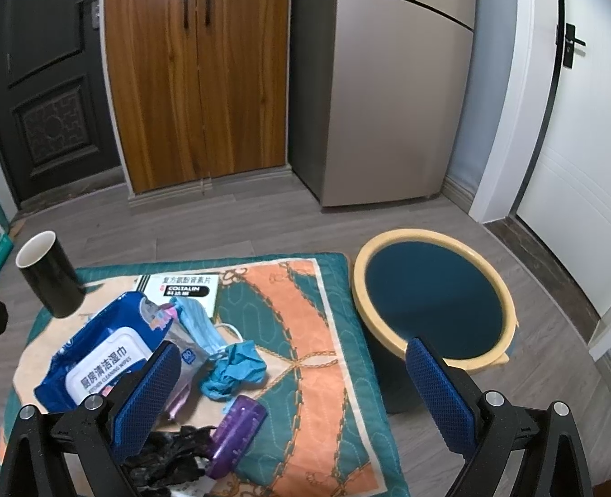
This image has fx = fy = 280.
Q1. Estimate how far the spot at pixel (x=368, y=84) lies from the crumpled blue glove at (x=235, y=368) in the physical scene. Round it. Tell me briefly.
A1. Somewhere around 31 in.

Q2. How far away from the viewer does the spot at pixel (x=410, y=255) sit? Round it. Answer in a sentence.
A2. It's about 18 in away.

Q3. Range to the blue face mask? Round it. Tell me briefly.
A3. Around 11 in.

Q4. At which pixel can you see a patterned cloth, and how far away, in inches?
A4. (x=321, y=336), 13 in

